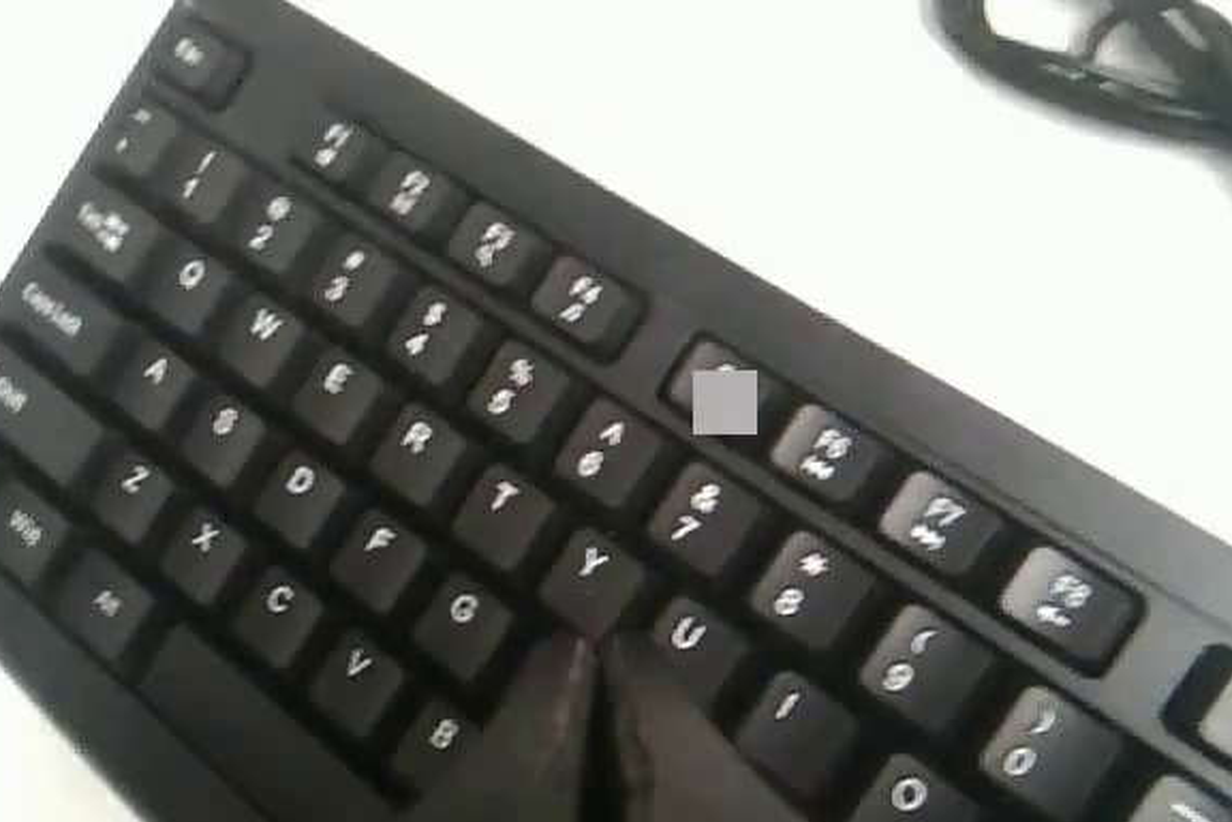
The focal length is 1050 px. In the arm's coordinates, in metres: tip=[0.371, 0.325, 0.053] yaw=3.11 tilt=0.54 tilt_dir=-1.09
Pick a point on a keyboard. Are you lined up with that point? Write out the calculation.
Keyboard: pixel (317, 412)
Going straight down, the gripper lands at: (672, 718)
Error right in the image: about -0.066 m
Error up in the image: about 0.050 m
Image right, in the arm's axes = (cos(yaw), sin(yaw)) = (cos(3.11), sin(3.11)) = (-1.000, 0.032)
Image up, in the arm's axes = (-sin(yaw), cos(yaw)) = (-0.032, -1.000)
Move = error right * image right + error up * image up = -0.066 * (-1.000, 0.032) + 0.050 * (-0.032, -1.000) = (0.064, -0.052) m
Goal = tip + move = (0.371, 0.325) + (0.064, -0.052) = (0.435, 0.273) m
Length of the move = sqrt(0.064^2 + (-0.052)^2) = 0.082 m
Lined up (within 0.02 m)? 0.082 >= 0.02, so no
